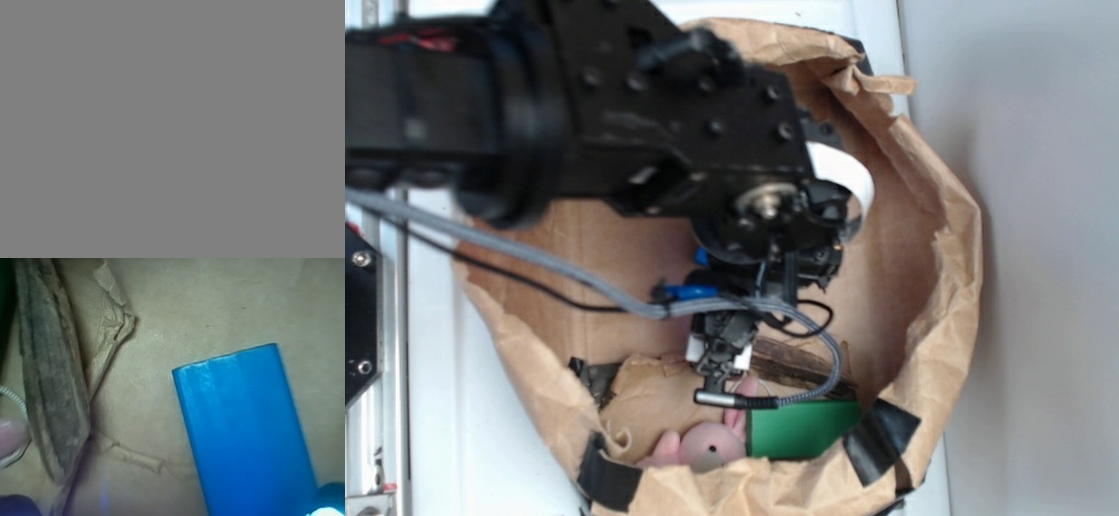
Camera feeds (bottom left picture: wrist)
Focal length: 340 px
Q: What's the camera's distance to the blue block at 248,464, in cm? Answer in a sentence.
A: The distance from the camera to the blue block at 248,464 is 8.6 cm.
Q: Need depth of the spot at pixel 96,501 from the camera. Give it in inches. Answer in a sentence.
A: Measured from the camera, the spot at pixel 96,501 is 4.0 in away.
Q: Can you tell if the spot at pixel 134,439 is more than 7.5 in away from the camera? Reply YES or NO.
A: NO
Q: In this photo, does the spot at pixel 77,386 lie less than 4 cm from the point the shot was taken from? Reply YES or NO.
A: NO
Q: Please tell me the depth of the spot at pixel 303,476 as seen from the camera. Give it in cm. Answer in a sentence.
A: The depth of the spot at pixel 303,476 is 8.5 cm.
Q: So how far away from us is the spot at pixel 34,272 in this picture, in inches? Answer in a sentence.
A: From the viewpoint of this photo, the spot at pixel 34,272 is 3.6 in away.
